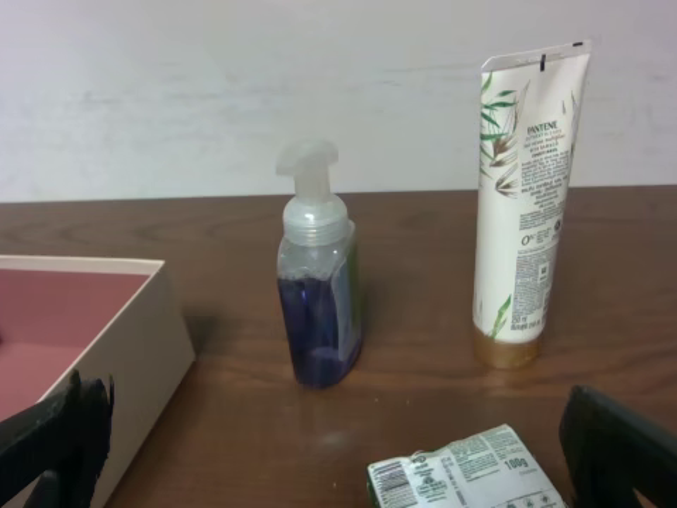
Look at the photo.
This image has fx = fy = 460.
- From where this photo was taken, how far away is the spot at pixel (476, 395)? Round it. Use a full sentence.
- The camera sees the spot at pixel (476, 395) at a depth of 0.31 metres.
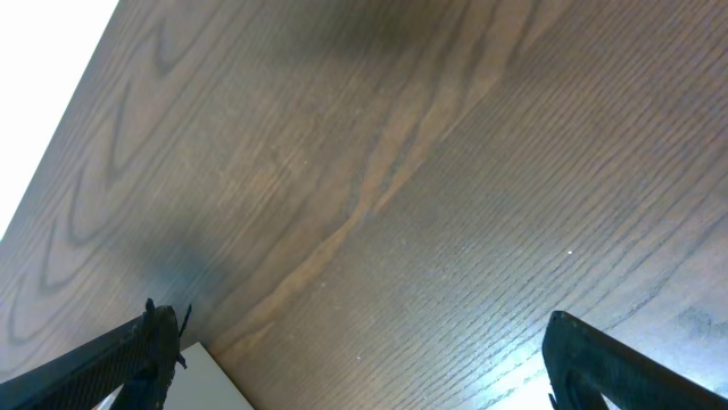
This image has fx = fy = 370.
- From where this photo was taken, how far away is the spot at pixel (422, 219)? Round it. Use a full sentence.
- The camera sees the spot at pixel (422, 219) at a depth of 0.28 metres.
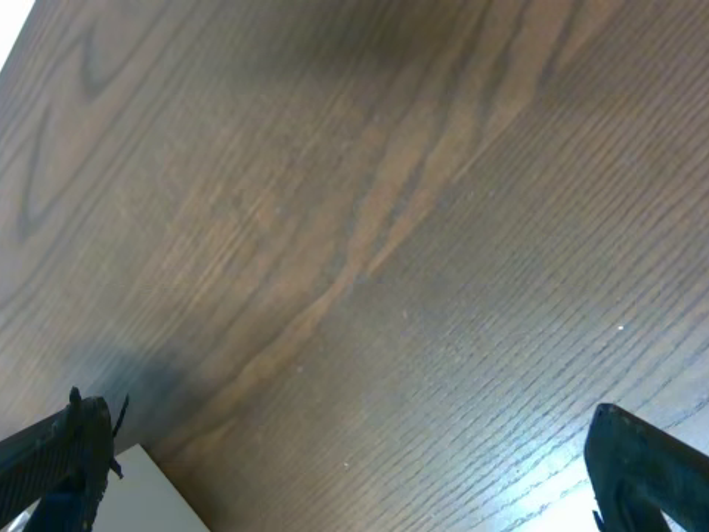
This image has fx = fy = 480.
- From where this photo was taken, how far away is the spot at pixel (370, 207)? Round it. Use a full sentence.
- The camera sees the spot at pixel (370, 207) at a depth of 0.29 metres.
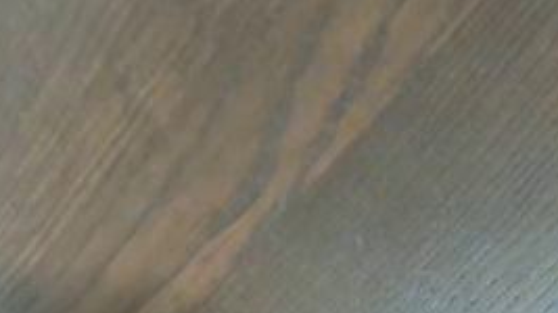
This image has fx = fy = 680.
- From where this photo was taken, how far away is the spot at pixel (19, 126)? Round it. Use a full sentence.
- The camera sees the spot at pixel (19, 126) at a depth of 0.35 metres.
